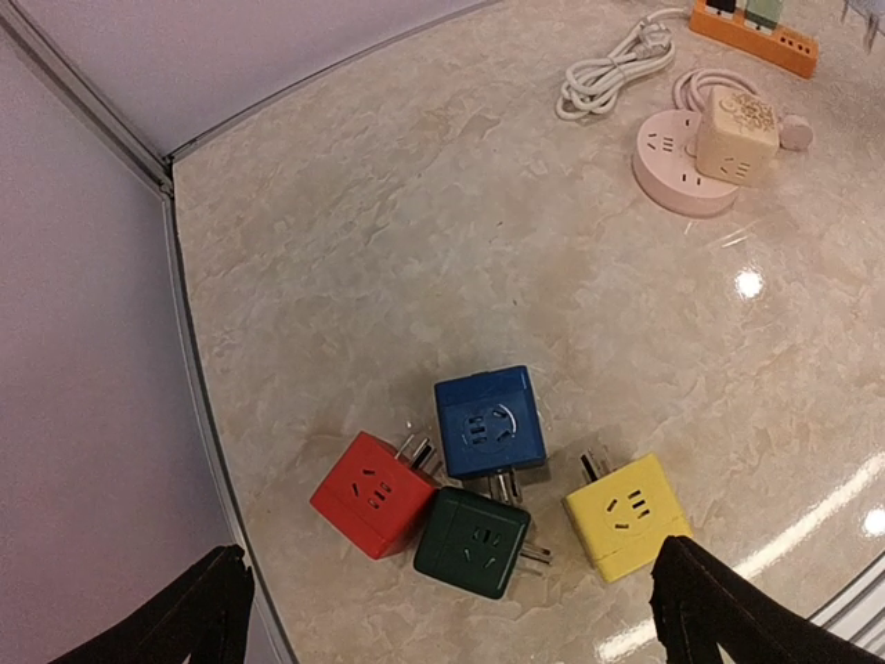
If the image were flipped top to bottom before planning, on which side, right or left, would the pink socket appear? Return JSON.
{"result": "right"}

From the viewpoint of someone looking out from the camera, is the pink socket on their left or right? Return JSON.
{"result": "right"}

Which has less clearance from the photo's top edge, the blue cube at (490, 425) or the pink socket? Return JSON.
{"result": "the pink socket"}

